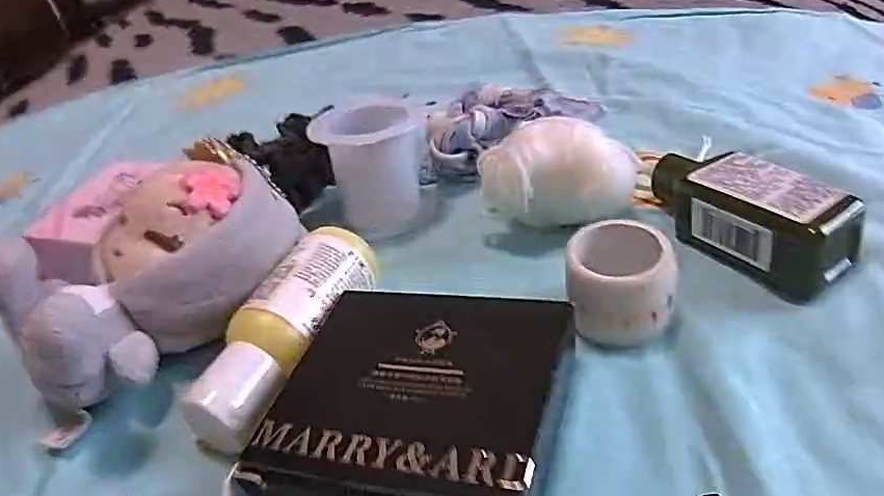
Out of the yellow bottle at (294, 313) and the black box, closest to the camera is the black box.
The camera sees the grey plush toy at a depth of nineteen centimetres.
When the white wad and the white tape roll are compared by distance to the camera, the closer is the white tape roll.
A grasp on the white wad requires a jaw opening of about four centimetres.
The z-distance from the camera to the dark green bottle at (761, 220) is eighteen centimetres.
